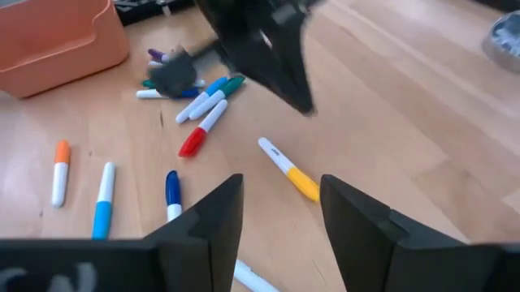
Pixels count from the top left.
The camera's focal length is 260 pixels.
**For 'the gripper does not have the blue-capped marker @ (x=221, y=81) on its ___ side' to be accurate in the camera view, which word goes in the blank, right or left? Answer in JSON.**
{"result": "right"}

**Which wording, closer to or farther from, turns 'the yellow marker @ (x=305, y=185) is ___ the lens than the blue-capped marker @ (x=221, y=81)' into a correct statement? Answer in JSON.**
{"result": "closer to"}

**In a mirrored copy of the camera image, which side of the yellow marker @ (x=305, y=185) would the blue-capped marker @ (x=221, y=81) appear on: right or left? Answer in JSON.**
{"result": "right"}

**If y coordinates were measured upward from the bottom edge of the photo, which of the yellow marker @ (x=305, y=185) or the blue-capped marker @ (x=221, y=81) would have the larger y? Answer in JSON.**
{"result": "the blue-capped marker"}

**Advising a photographer using on-camera flash on two matching objects: which risks being overexposed, the yellow marker @ (x=305, y=185) or the blue-capped marker @ (x=221, y=81)? Answer in JSON.**
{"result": "the yellow marker"}

